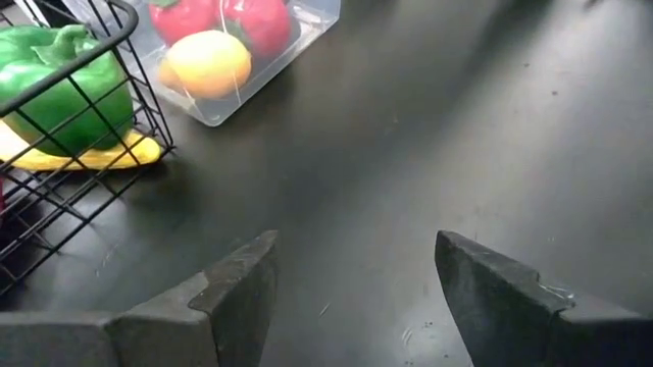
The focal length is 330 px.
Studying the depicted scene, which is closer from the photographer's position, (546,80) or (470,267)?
(470,267)

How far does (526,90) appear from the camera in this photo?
32.4cm

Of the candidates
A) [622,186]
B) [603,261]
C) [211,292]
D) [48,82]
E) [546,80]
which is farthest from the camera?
[546,80]

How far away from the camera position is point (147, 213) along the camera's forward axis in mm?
262

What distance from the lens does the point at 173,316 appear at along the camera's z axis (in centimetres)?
5.5

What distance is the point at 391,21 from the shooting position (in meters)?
0.384

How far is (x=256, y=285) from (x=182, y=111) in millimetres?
285

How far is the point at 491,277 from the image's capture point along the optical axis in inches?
2.94

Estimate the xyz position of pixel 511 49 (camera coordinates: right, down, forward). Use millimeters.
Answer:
(198, -149, 356)

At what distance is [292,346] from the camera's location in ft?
0.693

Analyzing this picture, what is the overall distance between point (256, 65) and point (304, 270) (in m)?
0.189

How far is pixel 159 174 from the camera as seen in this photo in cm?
28.0

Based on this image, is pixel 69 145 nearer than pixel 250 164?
Yes

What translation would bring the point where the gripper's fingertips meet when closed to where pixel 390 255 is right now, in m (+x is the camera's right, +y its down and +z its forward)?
(0.034, 0.031, 0.131)

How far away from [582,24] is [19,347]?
0.512 metres

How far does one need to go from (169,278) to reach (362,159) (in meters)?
0.175

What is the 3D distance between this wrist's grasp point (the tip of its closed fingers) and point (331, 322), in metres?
0.130

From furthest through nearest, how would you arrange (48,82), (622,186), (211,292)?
1. (622,186)
2. (48,82)
3. (211,292)

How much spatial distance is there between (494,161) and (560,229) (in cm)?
7.2

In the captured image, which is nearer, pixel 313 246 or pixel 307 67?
pixel 313 246

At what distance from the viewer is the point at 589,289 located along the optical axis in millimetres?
226

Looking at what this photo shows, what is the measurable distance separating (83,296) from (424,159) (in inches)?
10.98

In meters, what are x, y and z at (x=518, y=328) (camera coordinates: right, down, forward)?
(0.038, 0.029, 0.066)

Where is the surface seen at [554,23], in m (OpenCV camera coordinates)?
(0.260, -0.188, 0.378)

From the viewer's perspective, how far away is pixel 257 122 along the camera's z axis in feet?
1.009

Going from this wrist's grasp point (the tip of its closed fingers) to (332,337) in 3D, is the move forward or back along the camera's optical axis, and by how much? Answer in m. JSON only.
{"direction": "forward", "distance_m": 0.104}

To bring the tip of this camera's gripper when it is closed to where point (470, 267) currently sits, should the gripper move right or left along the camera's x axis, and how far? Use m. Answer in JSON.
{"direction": "right", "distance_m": 0.026}
